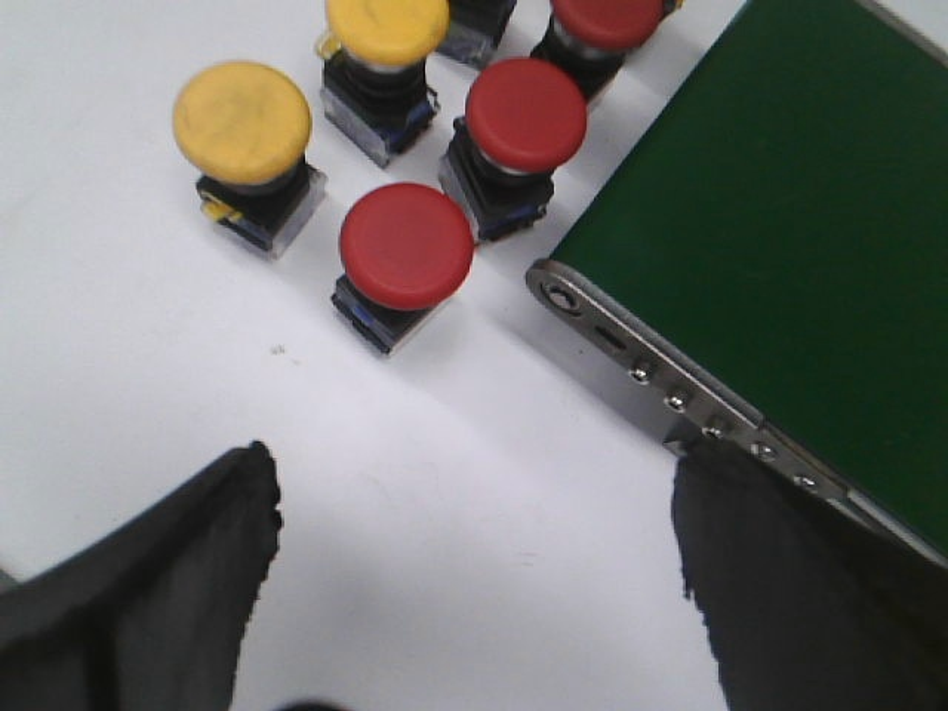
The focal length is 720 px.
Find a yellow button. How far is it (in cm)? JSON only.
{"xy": [242, 114], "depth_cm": 21.1}
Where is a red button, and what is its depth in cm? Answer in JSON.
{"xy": [406, 243], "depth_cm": 20.6}
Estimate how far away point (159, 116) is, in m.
0.280
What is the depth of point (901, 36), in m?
0.266
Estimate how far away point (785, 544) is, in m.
0.086
